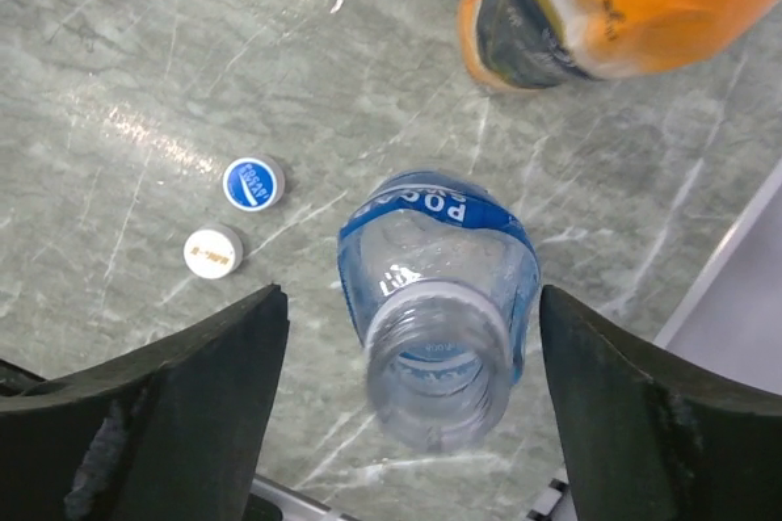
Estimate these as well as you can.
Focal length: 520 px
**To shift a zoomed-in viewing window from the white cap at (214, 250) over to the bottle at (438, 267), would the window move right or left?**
right

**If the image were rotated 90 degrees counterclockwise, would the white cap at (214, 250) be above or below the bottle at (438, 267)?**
below

